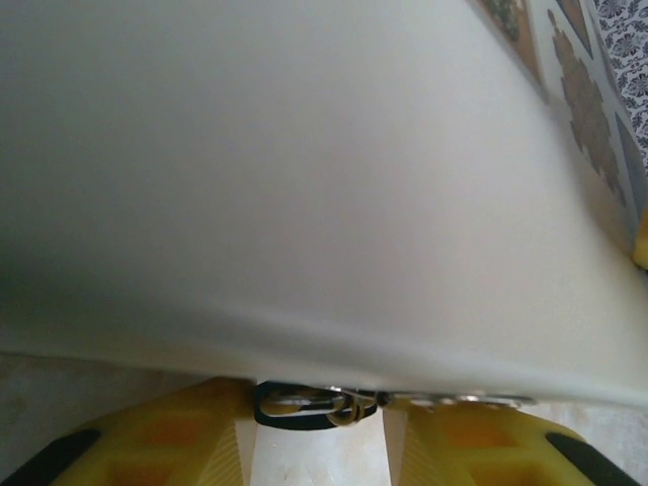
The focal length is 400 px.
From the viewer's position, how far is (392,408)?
0.262 feet

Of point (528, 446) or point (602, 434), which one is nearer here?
point (528, 446)

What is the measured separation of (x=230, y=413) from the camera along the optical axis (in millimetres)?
70

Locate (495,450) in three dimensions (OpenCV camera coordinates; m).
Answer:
(0.027, 0.031, 0.059)

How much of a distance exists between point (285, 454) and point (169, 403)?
0.05 meters

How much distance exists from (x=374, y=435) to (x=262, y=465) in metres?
0.05

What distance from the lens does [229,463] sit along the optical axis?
0.06m

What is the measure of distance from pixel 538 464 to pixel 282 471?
74 millimetres

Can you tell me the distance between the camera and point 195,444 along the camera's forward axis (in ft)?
0.20

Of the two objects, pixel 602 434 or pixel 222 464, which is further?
pixel 602 434

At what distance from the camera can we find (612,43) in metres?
0.55

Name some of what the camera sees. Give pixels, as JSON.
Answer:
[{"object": "padlock", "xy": [304, 407]}]

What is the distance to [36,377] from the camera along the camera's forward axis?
0.08 m

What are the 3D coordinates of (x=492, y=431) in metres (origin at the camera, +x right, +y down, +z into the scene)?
(0.030, 0.032, 0.067)

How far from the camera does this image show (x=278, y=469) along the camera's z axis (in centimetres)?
10.9

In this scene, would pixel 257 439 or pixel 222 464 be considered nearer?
pixel 222 464

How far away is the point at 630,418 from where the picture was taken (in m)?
0.34

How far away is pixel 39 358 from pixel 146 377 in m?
0.02
